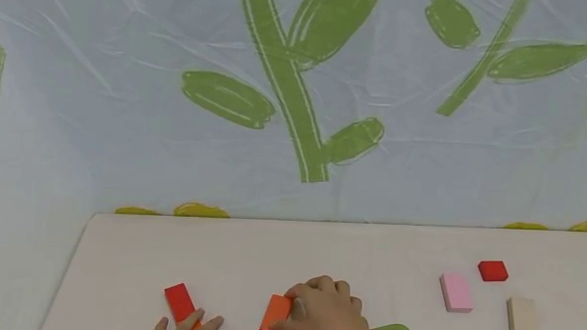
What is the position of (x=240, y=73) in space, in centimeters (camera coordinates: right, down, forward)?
(-6.0, -11.3, 54.2)

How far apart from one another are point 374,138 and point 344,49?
0.454 ft

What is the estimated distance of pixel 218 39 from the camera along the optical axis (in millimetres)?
509

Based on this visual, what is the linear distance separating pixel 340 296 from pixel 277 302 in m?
0.10

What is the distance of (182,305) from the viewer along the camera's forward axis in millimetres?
608

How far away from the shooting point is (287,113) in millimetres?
588

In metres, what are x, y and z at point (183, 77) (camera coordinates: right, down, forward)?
(-0.126, -0.109, 0.540)

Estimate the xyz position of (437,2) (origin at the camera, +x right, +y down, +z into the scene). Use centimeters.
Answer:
(13.5, -16.9, 47.9)

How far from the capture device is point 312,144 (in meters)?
0.62

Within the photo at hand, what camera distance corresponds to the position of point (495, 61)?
52.9cm

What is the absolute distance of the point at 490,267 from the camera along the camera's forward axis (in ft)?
2.20

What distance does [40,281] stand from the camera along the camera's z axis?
1.922ft

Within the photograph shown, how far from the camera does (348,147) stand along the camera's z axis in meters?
0.62

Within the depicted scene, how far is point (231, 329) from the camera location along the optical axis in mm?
595

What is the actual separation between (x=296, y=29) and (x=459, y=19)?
16.0 cm

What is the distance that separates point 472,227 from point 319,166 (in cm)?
28.2
